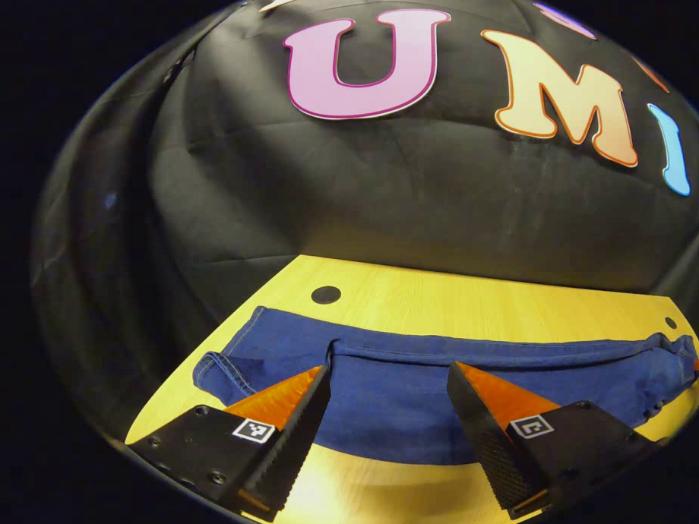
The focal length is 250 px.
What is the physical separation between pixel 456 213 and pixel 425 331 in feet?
0.787

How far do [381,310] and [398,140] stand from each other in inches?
13.28

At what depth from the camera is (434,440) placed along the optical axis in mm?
178

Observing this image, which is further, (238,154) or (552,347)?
(238,154)

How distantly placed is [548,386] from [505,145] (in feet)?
1.368

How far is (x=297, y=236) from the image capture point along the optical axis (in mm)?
553

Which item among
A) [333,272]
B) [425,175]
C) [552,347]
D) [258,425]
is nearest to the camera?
[258,425]

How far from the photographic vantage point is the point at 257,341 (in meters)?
0.344

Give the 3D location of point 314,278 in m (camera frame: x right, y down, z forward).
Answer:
(-0.077, 0.039, 0.520)

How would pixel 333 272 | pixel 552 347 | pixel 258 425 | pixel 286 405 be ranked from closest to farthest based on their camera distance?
pixel 258 425
pixel 286 405
pixel 552 347
pixel 333 272

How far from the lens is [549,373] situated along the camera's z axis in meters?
0.213

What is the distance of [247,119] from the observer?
1.328 feet

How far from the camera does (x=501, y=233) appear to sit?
38.0 centimetres

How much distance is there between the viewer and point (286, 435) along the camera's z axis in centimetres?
6.7

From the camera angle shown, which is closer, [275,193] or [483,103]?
[483,103]

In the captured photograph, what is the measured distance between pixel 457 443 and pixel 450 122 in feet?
1.624

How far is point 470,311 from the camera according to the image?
1.275ft

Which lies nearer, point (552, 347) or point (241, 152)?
point (552, 347)

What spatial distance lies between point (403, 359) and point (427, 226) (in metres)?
0.279

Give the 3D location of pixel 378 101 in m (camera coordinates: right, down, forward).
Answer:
(0.035, -0.304, 0.319)

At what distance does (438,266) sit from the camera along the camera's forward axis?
0.480 m

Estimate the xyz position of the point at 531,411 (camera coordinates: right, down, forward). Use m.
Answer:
(0.074, 0.073, 0.062)

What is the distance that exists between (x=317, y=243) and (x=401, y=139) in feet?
1.013
